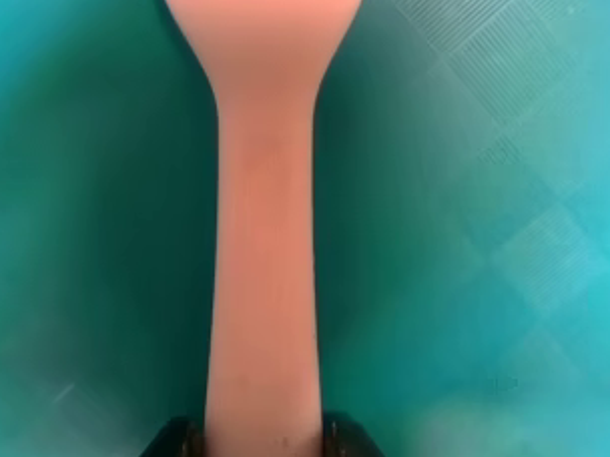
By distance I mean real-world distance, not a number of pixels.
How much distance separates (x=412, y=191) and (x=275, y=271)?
2.2 centimetres

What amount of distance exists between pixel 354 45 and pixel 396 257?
1.18 inches

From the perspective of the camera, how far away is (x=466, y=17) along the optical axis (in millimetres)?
87

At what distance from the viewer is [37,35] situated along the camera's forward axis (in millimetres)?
86

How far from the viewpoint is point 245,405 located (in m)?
0.09

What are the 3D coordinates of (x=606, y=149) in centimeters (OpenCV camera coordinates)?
(4.1, -1.1, 9.1)

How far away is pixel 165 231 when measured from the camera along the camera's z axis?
0.09 m

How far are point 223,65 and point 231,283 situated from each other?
0.03 metres

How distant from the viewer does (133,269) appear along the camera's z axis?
0.307 ft

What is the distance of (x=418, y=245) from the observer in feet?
0.31

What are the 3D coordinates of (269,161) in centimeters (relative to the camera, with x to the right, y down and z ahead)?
(-0.5, -0.9, 8.4)

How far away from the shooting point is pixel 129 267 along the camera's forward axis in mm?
93

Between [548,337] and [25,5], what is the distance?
87 millimetres

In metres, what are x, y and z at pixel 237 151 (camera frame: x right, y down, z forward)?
(-0.009, -0.010, 0.083)

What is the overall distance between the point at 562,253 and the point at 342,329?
33 millimetres

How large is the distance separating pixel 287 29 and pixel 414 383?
54 millimetres

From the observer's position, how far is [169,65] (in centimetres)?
8.7

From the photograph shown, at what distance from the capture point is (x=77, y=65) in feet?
0.29
